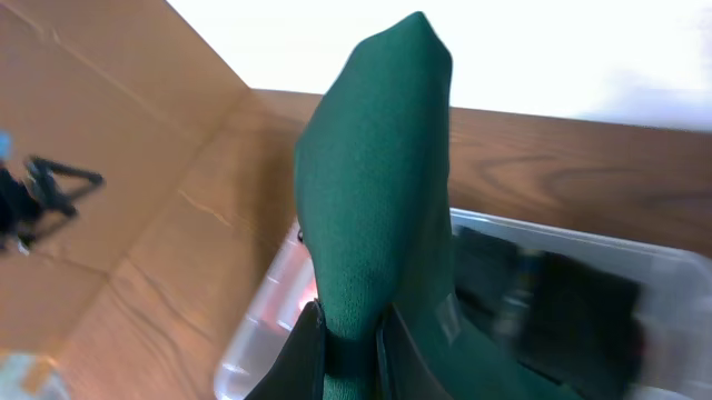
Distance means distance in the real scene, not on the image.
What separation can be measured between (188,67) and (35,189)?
0.570 meters

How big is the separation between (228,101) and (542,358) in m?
0.925

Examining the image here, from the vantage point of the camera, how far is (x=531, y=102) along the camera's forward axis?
0.513m

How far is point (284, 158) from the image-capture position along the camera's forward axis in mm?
767

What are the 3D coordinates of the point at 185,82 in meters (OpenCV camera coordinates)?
(-0.409, -0.283, 0.877)

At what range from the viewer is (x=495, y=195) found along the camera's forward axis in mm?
498

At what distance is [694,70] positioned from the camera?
1.188ft

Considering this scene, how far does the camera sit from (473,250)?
0.341m

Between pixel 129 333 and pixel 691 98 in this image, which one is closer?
pixel 691 98

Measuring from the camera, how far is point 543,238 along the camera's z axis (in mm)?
316

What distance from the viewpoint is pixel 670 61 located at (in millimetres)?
365

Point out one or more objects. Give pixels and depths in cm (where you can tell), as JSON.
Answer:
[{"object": "container", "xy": [250, 335], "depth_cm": 42.1}, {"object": "green garment", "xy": [378, 179]}]

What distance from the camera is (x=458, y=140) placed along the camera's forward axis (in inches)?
22.52

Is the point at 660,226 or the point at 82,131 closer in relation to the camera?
the point at 660,226

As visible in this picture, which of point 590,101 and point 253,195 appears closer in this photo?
point 590,101

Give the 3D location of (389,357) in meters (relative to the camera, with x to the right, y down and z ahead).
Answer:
(0.007, 0.029, 0.065)

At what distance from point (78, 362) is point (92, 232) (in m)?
0.278

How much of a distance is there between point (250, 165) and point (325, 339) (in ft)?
2.546
